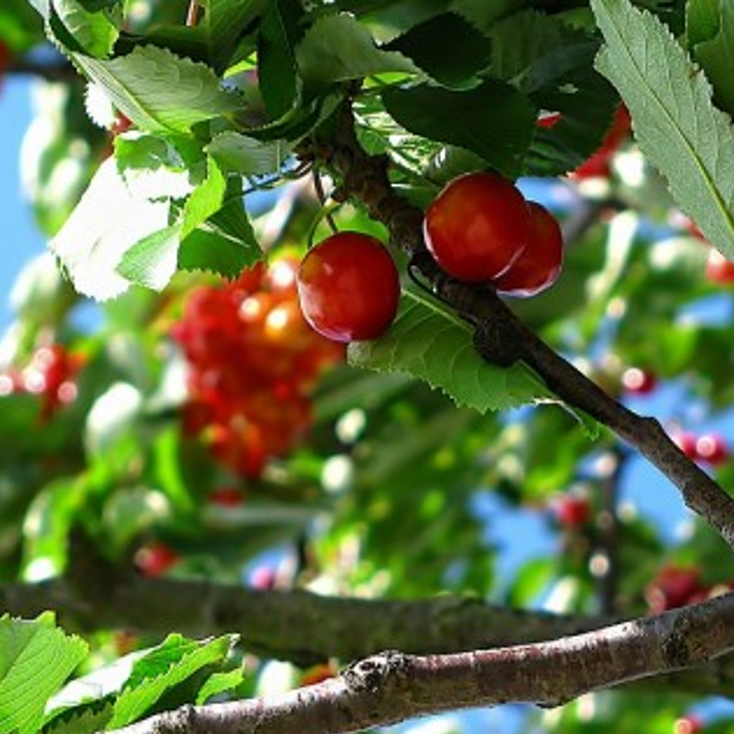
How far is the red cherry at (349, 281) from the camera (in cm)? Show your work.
Opposite edges: (349, 231), (349, 343)
Real size ≈ 8.3 cm
Apparent size = 343 - 231 = 112 px
Focal length ≈ 1820 px
Distance from the camera = focal length · real size / apparent size = 1820 · 8.3 / 112 = 134.9 cm
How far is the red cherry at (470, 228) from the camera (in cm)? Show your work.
Opposite edges: (481, 171), (481, 284)
Real size ≈ 8.0 cm
Apparent size = 284 - 171 = 113 px
Distance from the camera = focal length · real size / apparent size = 1820 · 8.0 / 113 = 128.8 cm
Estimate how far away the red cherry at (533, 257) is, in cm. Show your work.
Opposite edges: (543, 206), (507, 296)
Real size ≈ 7.3 cm
Apparent size = √((543 - 507)² + (296 - 206)²) = 97 px
Distance from the camera = focal length · real size / apparent size = 1820 · 7.3 / 97 = 137.0 cm
